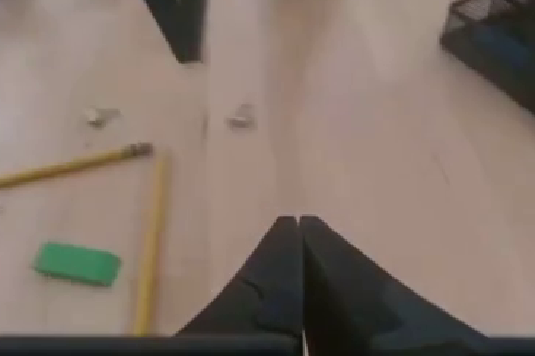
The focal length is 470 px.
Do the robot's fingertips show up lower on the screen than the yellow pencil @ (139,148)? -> Yes.
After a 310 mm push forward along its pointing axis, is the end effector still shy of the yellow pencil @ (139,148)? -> no
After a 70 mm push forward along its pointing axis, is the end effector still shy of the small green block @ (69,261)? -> yes
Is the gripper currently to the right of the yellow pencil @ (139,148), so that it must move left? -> yes
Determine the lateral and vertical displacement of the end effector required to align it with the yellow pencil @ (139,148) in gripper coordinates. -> In gripper coordinates, pointing the fingers straight at the yellow pencil @ (139,148) calls for a shift of 97 mm left and 55 mm down.
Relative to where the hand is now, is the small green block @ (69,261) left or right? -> That's left.
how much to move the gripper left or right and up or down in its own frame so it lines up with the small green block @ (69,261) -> Move the gripper 125 mm left and 101 mm down.
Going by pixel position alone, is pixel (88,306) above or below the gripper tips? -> In the image, pixel (88,306) is below the gripper tips.
